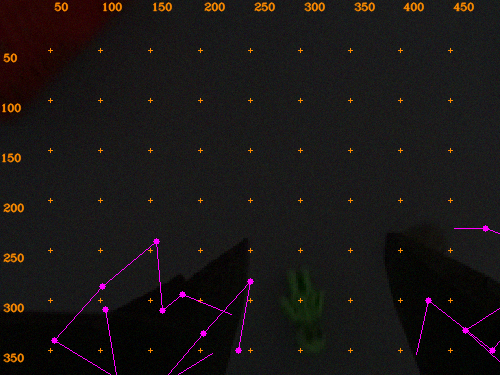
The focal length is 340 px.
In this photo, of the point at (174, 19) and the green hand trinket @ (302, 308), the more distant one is the point at (174, 19).
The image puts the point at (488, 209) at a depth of 0.19m.
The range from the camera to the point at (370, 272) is 0.17m.
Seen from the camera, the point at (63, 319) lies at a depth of 0.04m.
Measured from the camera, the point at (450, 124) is 0.21m away.
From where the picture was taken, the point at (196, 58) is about 0.22m away.
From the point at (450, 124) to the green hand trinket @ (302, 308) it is 0.16m.
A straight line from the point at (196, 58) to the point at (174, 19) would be 0.04m long.
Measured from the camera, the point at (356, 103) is 0.21m away.
